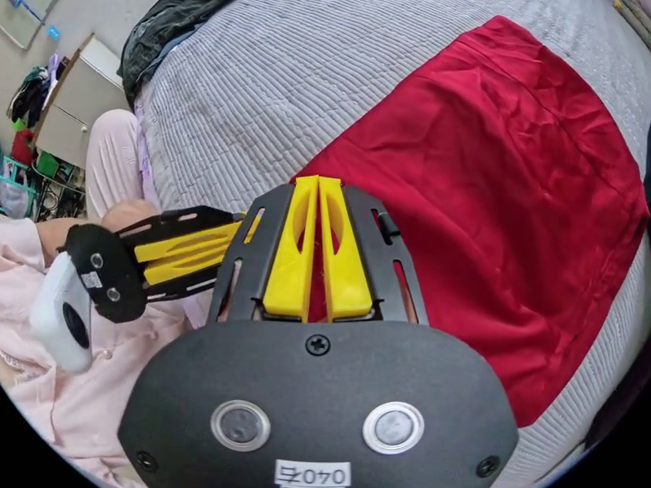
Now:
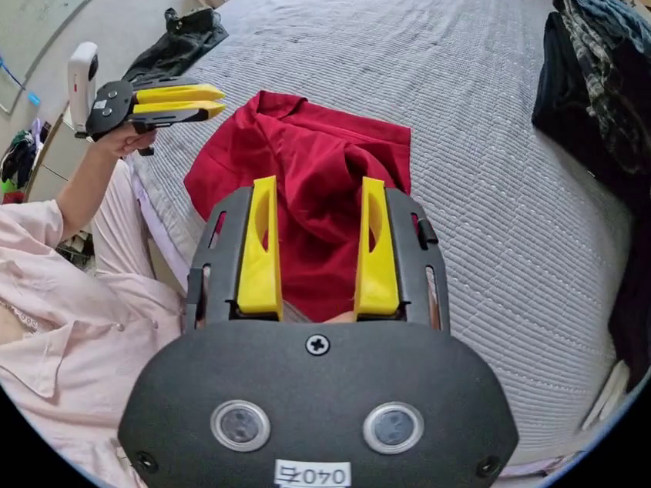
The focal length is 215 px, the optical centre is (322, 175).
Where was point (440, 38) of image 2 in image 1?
[570, 49]
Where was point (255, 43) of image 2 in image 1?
out of view
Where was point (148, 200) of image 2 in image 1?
[151, 177]
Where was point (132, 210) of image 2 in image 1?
[134, 180]
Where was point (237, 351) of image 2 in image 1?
on the gripper
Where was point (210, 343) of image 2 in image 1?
on the gripper
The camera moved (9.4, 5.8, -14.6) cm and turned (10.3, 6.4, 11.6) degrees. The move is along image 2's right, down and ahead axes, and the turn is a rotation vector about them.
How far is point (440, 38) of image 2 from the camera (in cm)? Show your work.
In image 1: (570, 49)
Lens distortion: too large to triangulate
Depth ~ 41.5 cm
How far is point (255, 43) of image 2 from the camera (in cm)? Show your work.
In image 1: out of view, so can't triangulate
Depth ~ 59.7 cm
